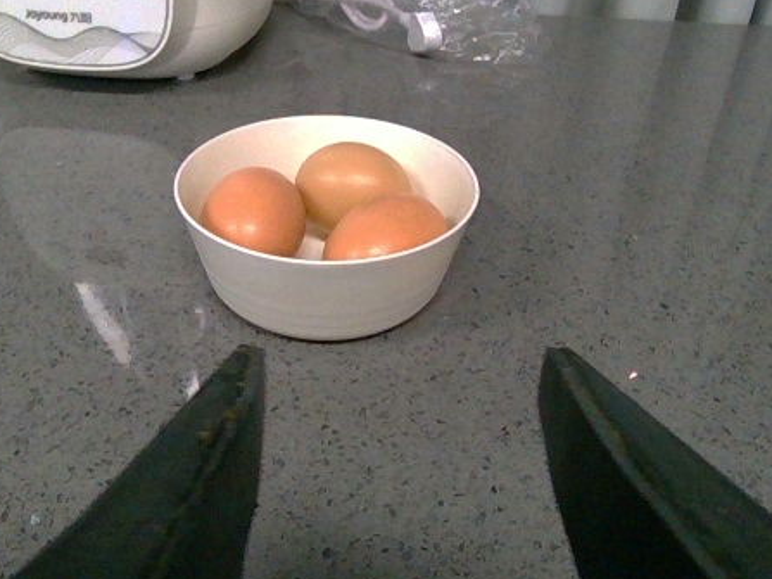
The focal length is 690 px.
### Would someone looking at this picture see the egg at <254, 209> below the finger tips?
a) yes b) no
b

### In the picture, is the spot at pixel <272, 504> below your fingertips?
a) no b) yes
b

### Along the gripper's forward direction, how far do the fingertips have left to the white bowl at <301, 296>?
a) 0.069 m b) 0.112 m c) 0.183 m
b

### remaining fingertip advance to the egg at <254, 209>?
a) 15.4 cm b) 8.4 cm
a

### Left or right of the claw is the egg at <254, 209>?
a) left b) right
a

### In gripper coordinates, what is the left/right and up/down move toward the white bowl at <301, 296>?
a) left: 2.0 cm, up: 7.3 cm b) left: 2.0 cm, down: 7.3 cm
b

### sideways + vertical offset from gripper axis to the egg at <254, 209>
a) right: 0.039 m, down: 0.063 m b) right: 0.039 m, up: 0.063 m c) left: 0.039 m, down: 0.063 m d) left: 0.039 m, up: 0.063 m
c

